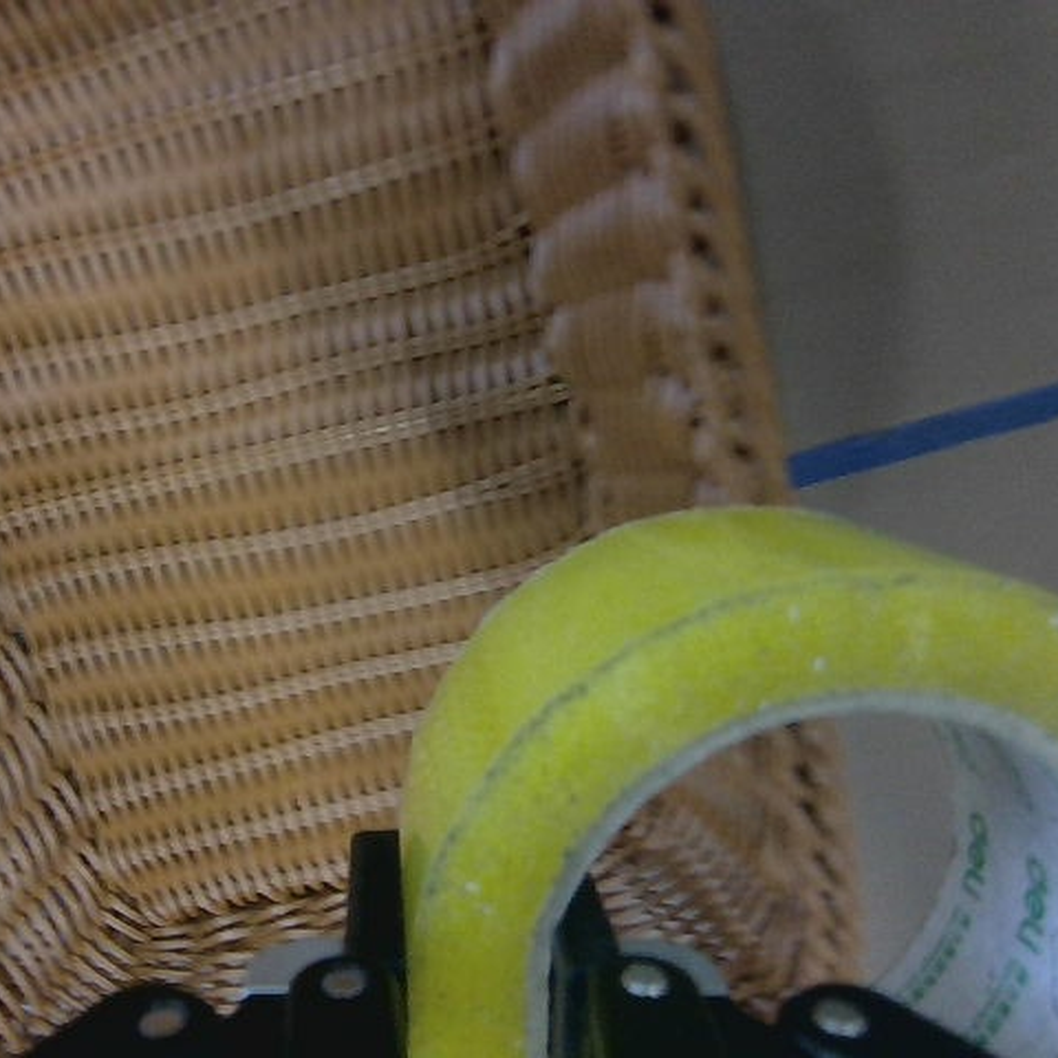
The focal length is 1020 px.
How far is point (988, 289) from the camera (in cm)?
25.5
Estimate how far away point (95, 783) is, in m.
0.307
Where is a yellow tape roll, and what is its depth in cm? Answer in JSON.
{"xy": [697, 629], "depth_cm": 11.2}
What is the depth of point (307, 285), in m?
0.263
